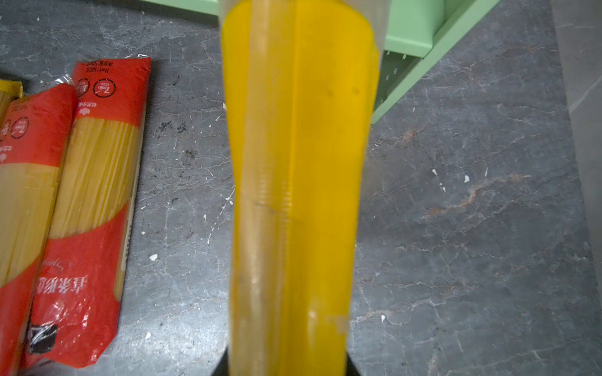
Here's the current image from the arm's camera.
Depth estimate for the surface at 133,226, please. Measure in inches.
9.0 inches.
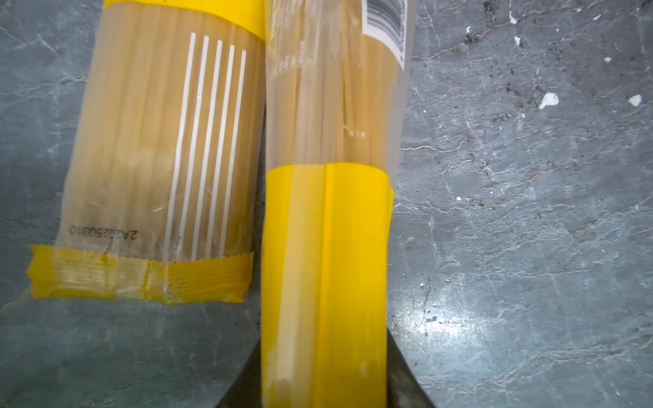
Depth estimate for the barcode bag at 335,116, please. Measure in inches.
3.0 inches.
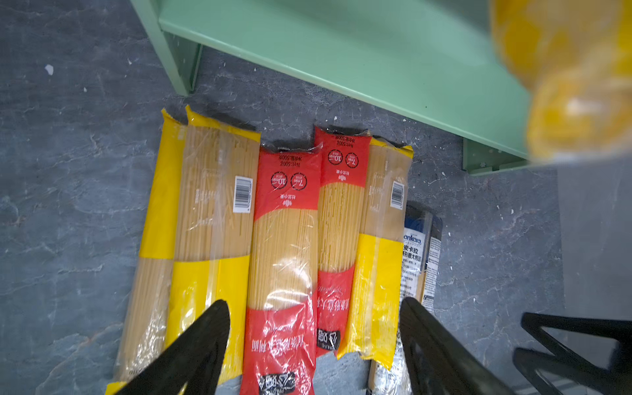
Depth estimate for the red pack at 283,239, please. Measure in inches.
10.4 inches.
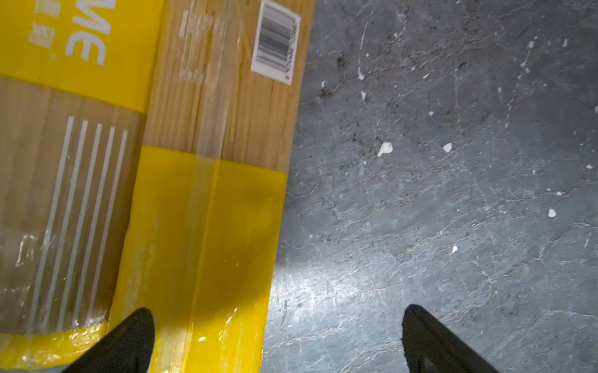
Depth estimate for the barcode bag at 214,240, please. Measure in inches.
5.1 inches.
